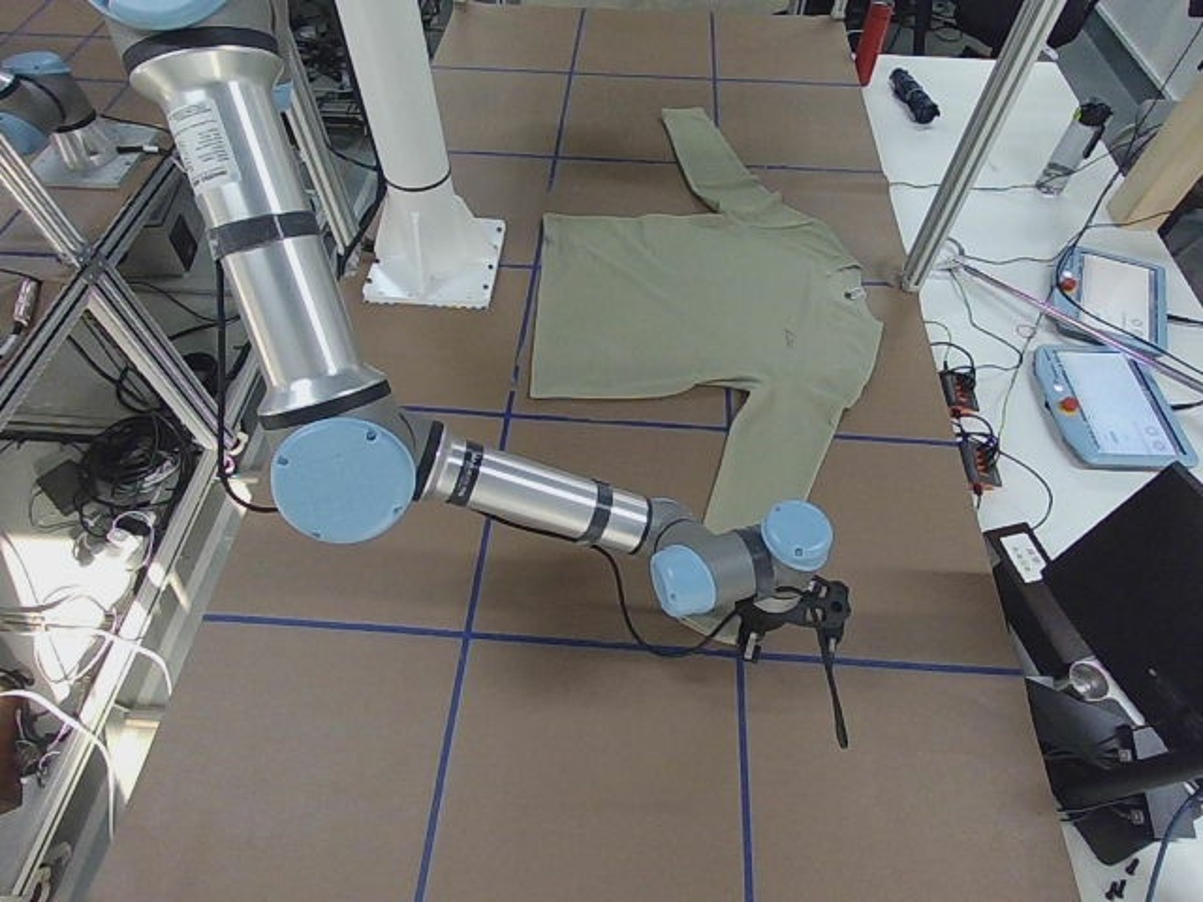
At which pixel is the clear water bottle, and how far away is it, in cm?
(1072, 149), 183.4 cm
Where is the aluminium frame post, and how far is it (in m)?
(1006, 77), 1.073 m
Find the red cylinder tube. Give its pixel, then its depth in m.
(873, 34), 1.978 m
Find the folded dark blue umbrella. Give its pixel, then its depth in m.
(916, 98), 1.999 m
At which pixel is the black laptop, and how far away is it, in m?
(1119, 607), 0.897 m
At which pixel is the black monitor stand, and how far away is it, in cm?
(1102, 767), 97.4 cm
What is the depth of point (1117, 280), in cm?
182.0
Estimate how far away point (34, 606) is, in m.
1.796
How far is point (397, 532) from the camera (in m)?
1.117
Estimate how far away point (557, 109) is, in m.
1.849
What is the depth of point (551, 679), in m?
0.985
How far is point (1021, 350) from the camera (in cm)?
148.2
